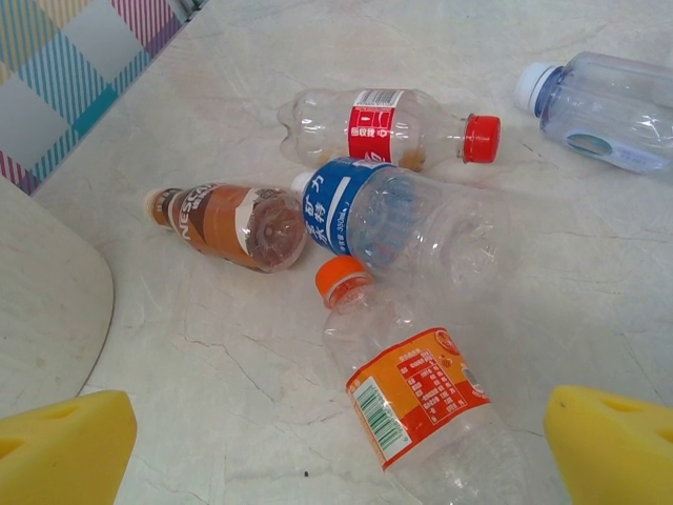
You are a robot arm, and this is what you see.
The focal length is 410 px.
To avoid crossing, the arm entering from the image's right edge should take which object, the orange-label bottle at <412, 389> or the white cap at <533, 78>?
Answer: the white cap
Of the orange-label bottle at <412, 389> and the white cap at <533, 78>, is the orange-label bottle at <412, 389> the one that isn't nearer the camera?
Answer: no
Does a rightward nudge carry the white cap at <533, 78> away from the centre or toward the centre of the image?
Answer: away from the centre
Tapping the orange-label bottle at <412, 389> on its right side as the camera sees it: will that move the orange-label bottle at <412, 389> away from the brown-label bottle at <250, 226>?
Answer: no
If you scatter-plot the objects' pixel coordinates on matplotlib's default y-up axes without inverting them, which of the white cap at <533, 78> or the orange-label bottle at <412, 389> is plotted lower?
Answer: the white cap
